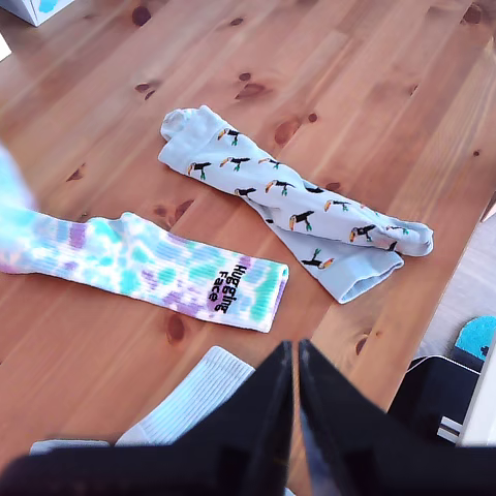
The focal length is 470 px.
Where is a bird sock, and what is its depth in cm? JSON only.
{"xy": [351, 243], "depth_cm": 45.5}
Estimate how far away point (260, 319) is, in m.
0.43
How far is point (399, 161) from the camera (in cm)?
52.2
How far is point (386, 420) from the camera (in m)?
0.09
